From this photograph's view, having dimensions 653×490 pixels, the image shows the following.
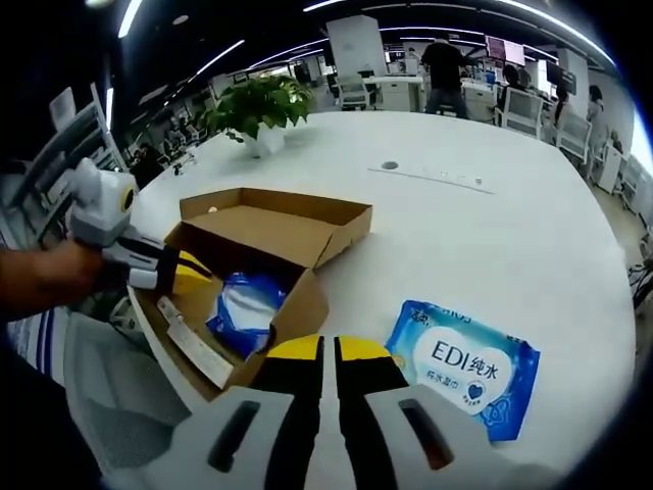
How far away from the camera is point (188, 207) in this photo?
1.112ft

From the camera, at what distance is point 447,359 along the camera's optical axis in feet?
0.492

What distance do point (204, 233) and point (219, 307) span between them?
129mm

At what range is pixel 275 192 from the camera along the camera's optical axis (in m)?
0.391

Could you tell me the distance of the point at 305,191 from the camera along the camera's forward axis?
0.464 meters

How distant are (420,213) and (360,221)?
0.143 m

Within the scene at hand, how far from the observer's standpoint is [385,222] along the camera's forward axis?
1.129 ft

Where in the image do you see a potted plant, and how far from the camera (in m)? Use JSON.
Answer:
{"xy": [260, 107], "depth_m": 0.550}

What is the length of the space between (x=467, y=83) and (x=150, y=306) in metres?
3.434

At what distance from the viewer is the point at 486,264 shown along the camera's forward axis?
241mm

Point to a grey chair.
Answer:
(112,408)

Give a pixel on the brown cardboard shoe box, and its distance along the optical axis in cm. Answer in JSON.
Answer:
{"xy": [296, 230], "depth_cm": 30.5}

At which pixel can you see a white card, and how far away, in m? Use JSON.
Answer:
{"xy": [192, 342], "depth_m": 0.183}

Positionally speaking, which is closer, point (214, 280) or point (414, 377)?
point (414, 377)

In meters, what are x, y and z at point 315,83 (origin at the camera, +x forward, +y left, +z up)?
(4.461, 0.293, 4.093)

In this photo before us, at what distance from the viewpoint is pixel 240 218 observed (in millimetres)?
349

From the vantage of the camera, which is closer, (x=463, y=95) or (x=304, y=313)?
(x=304, y=313)

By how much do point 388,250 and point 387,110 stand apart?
3096 millimetres

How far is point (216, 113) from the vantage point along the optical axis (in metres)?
0.558

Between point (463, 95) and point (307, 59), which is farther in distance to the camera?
point (307, 59)

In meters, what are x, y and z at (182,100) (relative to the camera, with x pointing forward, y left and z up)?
(4.182, 4.239, 4.122)
